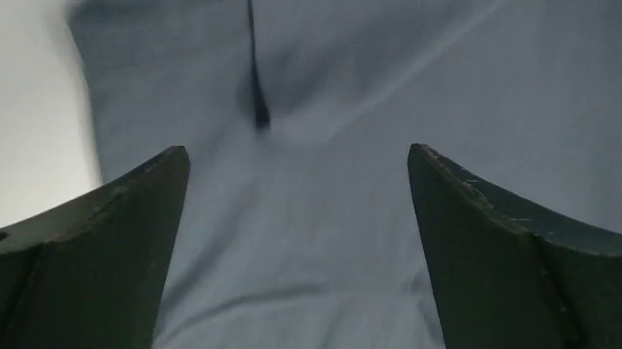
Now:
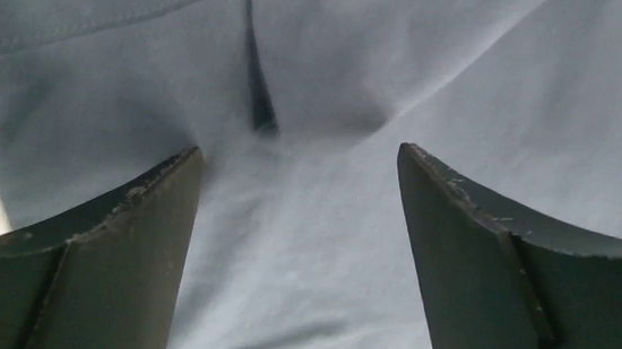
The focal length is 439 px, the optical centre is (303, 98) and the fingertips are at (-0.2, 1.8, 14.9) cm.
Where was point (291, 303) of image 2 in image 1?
[284, 263]
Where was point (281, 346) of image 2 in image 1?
[277, 298]
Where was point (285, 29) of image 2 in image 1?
[277, 63]
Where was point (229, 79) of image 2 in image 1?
[239, 94]
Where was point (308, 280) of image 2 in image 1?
[297, 245]
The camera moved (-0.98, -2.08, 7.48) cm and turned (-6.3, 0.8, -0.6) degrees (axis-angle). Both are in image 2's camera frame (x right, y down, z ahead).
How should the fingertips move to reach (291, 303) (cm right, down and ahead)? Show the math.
Same point in image 1: (284, 263)
Lens distortion: small
Corrected for the turn = (284, 263) rotated by (6.3, -0.8, 0.6) degrees = (277, 210)
Parallax in y = 210 - 303 = -93 px
Pixels from centre = 210 - 98 = 112 px
Depth = (focal length * move down - pixels from centre * move ahead) / parallax = (439 * (-2.08) - 112 * 7.48) / (-93) = (-913.12 - 837.76) / (-93) = -1750.88 / (-93) = 18.8 cm
Right of the camera = (x - centre x) * depth / focal length = (291 - 303) * 18.8 / 439 = -0.5 cm
Down from the camera = (y - centre y) * depth / focal length = (303 - 98) * 18.8 / 439 = 8.8 cm
From the fingertips = (right, down, depth) - fingertips = (-0.5, 8.8, 18.8) - (-0.2, 1.8, 14.9) = (-0.3, 7.0, 3.9) cm
If I closed now, would that point be between the fingertips? no
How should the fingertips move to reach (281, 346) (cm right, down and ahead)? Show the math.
Same point in image 1: (277, 298)
Lens distortion: small
Corrected for the turn = (277, 298) rotated by (6.3, -0.8, 0.6) degrees = (270, 242)
Parallax in y = 242 - 346 = -104 px
Pixels from centre = 242 - 98 = 144 px
Depth = (focal length * move down - pixels from centre * move ahead) / parallax = (439 * (-2.08) - 144 * 7.48) / (-104) = (-913.12 - 1077.12) / (-104) = -1990.24 / (-104) = 19.1 cm
Right of the camera ~ -1.0 cm
Down from the camera ~ 11.0 cm
From the fingertips = (right, down, depth) - fingertips = (-1.0, 11.0, 19.1) - (-0.2, 1.8, 14.9) = (-0.8, 9.2, 4.2) cm
If I closed now, would that point be between the fingertips? no
